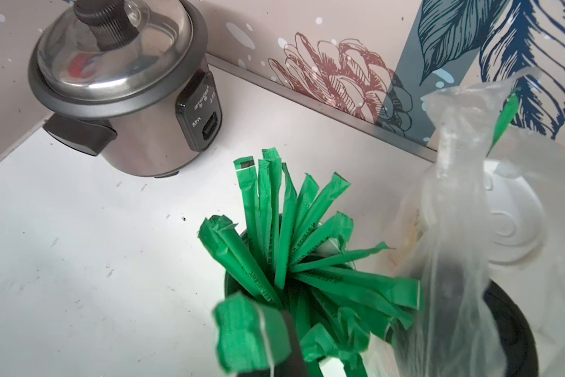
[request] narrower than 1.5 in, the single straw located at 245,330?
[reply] yes
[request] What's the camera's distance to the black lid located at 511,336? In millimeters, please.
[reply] It's roughly 183 mm from the lens.
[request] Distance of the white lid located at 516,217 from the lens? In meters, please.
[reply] 0.219 m.
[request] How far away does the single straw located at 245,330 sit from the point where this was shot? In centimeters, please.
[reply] I'd say 7.8 cm.
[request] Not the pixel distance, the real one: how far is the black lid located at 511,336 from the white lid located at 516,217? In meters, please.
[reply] Estimated: 0.078 m.
